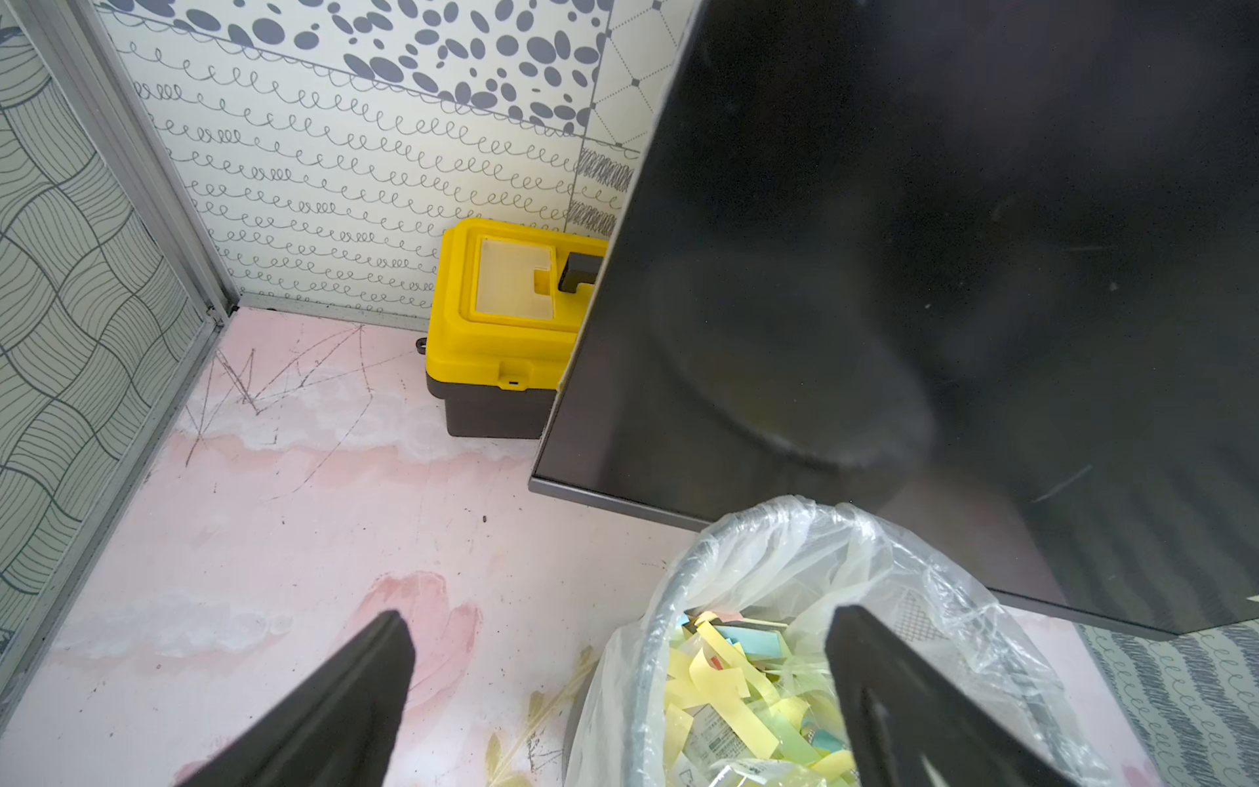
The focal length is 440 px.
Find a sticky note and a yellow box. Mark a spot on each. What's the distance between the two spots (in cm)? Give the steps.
Sticky note: at (715, 681), depth ≈ 32.7 cm
Yellow box: at (496, 342), depth ≈ 38.0 cm
Difference across the image ≈ 29.8 cm
Depth difference = 38.0 − 32.7 = 5.3 cm
Distance = √(difference across the image² + depth difference²) = √(29.8² + 5.3²) = 30.3 cm
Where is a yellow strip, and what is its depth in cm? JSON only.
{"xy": [715, 641], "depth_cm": 35.5}
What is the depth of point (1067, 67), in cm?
11.8
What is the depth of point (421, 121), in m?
0.416
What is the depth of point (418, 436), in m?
0.494
